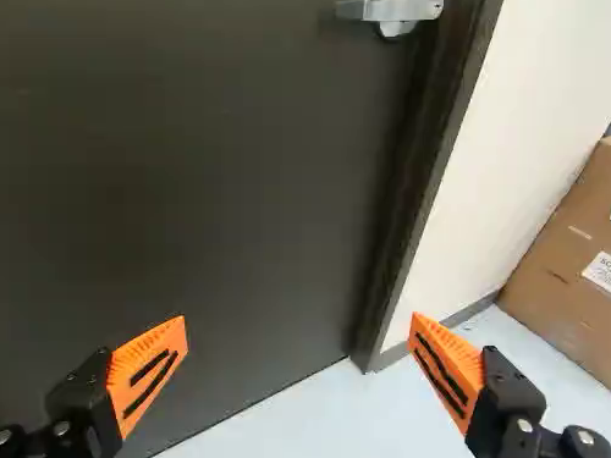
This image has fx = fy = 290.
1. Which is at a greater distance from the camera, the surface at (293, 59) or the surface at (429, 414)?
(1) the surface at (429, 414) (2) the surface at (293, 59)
1
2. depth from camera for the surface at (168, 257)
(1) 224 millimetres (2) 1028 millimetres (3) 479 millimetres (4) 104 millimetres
3
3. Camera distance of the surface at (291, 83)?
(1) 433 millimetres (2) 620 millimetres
1
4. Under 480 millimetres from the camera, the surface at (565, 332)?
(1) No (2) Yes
1
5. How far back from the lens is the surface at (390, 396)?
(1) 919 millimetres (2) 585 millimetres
1
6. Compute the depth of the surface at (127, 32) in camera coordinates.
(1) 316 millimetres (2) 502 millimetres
1
